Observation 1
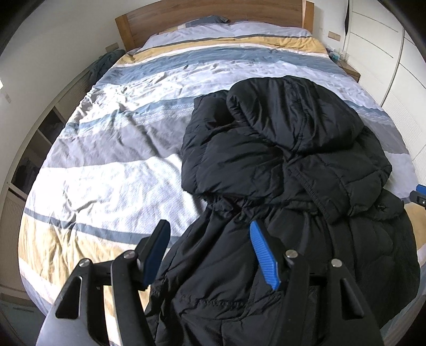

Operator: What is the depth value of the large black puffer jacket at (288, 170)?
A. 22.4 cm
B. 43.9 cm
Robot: A
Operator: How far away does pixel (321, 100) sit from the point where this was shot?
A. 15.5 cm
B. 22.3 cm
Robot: B
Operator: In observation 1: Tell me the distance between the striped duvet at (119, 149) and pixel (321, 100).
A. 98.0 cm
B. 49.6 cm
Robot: B
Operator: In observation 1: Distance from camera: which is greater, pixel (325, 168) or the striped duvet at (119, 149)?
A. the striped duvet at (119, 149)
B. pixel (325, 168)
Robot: A
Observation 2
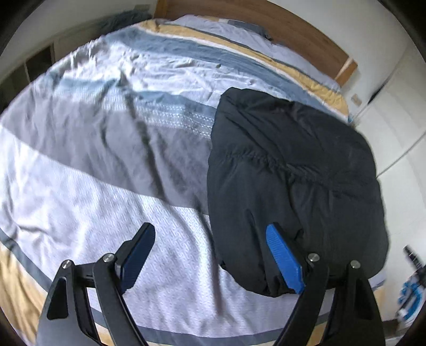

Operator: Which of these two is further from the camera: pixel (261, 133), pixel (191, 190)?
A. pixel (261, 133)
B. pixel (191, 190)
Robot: B
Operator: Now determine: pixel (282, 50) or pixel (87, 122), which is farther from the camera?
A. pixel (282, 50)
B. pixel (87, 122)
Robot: A
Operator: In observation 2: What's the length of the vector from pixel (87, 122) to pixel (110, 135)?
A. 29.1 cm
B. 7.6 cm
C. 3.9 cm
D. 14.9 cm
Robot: B
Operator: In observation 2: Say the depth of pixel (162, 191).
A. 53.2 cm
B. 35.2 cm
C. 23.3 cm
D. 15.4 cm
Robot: C
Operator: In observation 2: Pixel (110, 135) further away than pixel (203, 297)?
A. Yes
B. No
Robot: A
